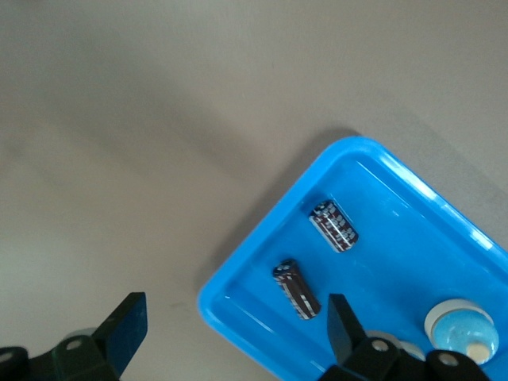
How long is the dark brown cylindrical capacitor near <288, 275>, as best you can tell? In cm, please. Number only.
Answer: 6.6
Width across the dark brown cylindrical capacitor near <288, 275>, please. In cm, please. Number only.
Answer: 2.4
